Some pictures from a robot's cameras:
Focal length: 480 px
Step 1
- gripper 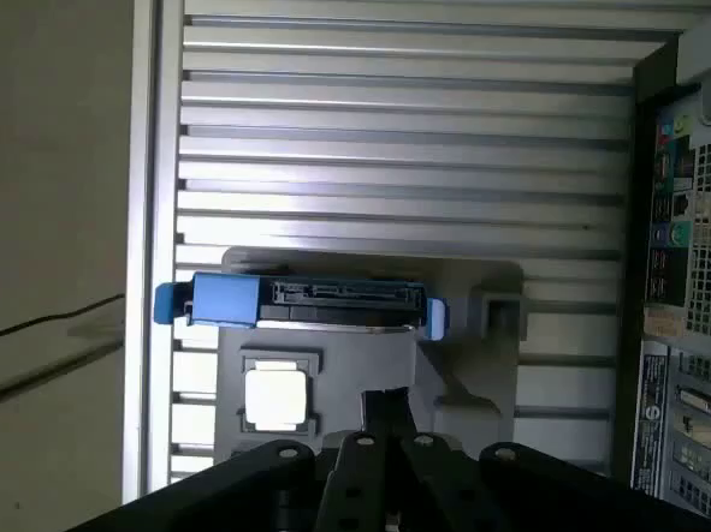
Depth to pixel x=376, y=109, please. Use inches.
About 13.9 inches
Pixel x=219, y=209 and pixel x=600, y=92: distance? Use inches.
About 11.7 inches
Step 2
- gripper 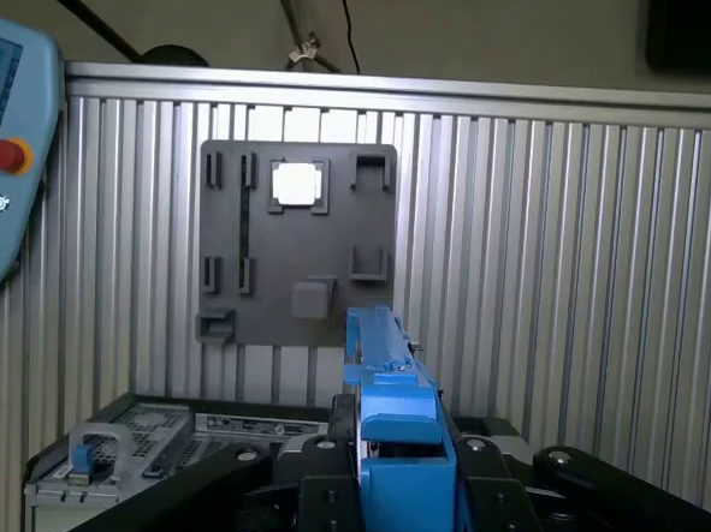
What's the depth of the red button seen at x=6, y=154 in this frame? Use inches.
About 17.7 inches
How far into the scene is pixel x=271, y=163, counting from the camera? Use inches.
About 19.6 inches
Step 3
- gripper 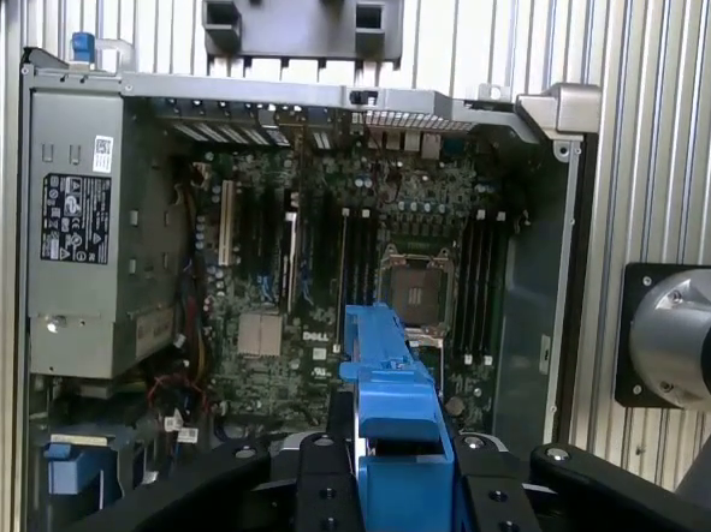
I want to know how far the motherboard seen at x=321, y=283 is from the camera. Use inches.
About 19.7 inches
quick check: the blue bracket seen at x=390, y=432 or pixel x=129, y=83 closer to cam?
The blue bracket seen at x=390, y=432
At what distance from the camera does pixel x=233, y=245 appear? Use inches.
About 19.4 inches
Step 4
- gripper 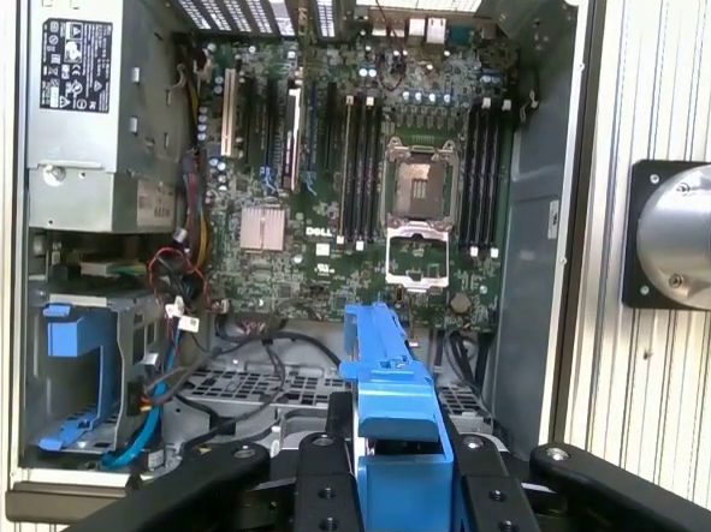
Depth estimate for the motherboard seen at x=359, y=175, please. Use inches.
About 19.5 inches
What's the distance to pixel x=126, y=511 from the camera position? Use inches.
About 3.3 inches
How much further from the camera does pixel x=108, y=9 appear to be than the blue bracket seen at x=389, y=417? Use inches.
About 8.9 inches
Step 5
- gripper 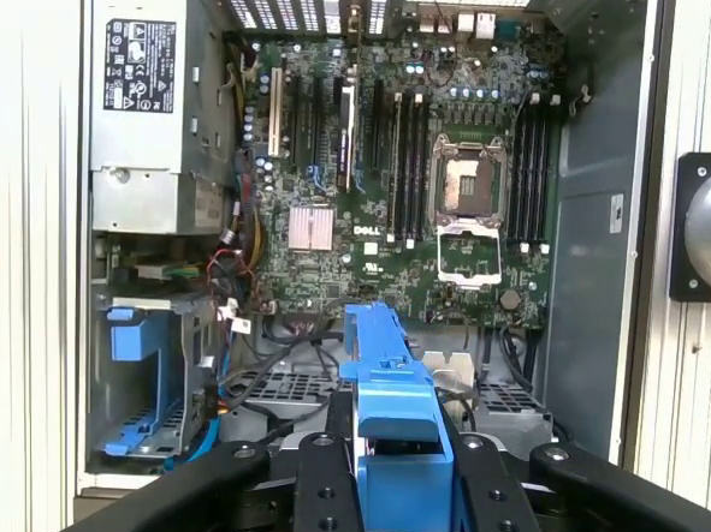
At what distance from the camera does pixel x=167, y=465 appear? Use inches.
About 14.2 inches
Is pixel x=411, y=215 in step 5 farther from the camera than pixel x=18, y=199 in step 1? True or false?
False
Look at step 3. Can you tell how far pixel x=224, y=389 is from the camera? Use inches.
About 20.1 inches
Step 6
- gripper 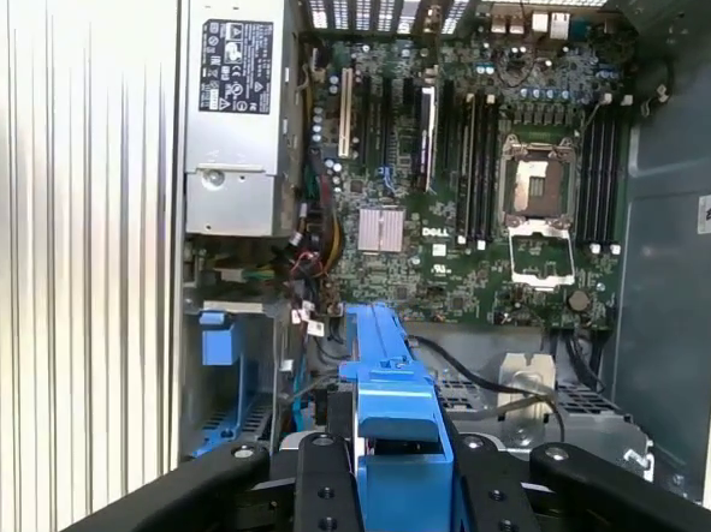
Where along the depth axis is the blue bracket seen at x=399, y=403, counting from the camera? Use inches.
About 4.4 inches
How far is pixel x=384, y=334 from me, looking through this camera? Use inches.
About 7.0 inches
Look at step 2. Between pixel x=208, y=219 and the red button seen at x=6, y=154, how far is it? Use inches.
About 7.8 inches
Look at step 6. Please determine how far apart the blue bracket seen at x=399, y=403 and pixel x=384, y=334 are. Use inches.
About 2.5 inches
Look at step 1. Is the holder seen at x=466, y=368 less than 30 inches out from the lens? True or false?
True
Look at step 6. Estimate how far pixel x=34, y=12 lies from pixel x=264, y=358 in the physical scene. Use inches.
About 17.5 inches
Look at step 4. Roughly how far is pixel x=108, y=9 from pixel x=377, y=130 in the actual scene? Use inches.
About 10.1 inches
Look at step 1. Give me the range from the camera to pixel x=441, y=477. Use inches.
About 3.8 inches
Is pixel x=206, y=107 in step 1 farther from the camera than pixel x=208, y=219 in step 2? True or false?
False
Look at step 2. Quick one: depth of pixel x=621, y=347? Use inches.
About 20.7 inches
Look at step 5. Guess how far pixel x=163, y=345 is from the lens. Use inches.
About 15.6 inches
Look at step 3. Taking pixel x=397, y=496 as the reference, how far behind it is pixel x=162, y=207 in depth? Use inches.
About 12.3 inches
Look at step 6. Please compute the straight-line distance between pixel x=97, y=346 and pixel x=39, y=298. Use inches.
About 3.4 inches
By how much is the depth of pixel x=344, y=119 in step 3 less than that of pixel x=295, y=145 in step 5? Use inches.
3.5 inches
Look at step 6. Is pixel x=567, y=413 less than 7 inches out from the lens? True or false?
False
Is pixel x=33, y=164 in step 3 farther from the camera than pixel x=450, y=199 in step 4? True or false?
False
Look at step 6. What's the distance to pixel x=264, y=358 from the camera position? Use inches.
About 16.7 inches
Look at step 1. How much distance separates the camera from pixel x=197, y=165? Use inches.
About 14.0 inches
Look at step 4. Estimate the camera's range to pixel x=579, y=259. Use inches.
About 14.1 inches
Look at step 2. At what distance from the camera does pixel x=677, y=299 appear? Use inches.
About 20.7 inches
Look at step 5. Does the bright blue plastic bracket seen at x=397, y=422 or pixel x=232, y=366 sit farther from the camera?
Pixel x=232, y=366
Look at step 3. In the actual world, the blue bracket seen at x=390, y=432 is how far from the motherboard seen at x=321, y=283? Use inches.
About 15.3 inches
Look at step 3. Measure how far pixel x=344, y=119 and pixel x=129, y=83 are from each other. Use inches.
About 6.5 inches
